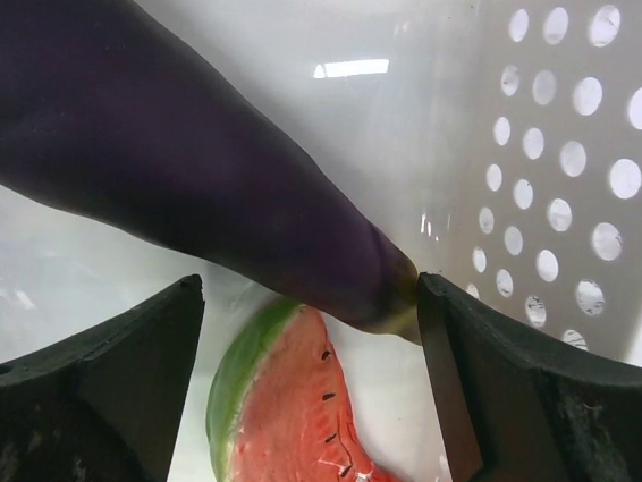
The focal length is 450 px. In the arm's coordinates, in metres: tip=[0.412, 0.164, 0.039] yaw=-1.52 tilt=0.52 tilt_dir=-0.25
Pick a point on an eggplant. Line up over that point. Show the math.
Eggplant: pixel (96, 116)
Spot straight below the gripper: (311, 284)
Error right in the image ≈ -0.047 m
Error up in the image ≈ 0.060 m
Image right, in the arm's axes = (cos(yaw), sin(yaw)) = (cos(-1.52), sin(-1.52)) = (0.051, -0.999)
Image up, in the arm's axes = (-sin(yaw), cos(yaw)) = (0.999, 0.051)
Move = error right × image right + error up × image up = -0.047 × (0.051, -0.999) + 0.060 × (0.999, 0.051) = (0.058, 0.050) m
New position = tip + move = (0.412, 0.164) + (0.058, 0.050) = (0.470, 0.214) m
Length of the move = √(0.058² + 0.050²) = 0.077 m
Lined up before the move (within 0.02 m)? 0.077 ≥ 0.02, so no
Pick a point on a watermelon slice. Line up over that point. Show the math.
Watermelon slice: pixel (281, 430)
Spot straight below the gripper: (311, 284)
Error right in the image ≈ -0.013 m
Error up in the image ≈ -0.058 m
Image right, in the arm's axes = (cos(yaw), sin(yaw)) = (cos(-1.52), sin(-1.52)) = (0.051, -0.999)
Image up, in the arm's axes = (-sin(yaw), cos(yaw)) = (0.999, 0.051)
Move = error right × image right + error up × image up = -0.013 × (0.051, -0.999) + (-0.058) × (0.999, 0.051) = (-0.059, 0.010) m
New position = tip + move = (0.412, 0.164) + (-0.059, 0.010) = (0.353, 0.174) m
Length of the move = √((-0.059)² + 0.010²) = 0.060 m
Lined up before the move (within 0.02 m)? 0.060 ≥ 0.02, so no
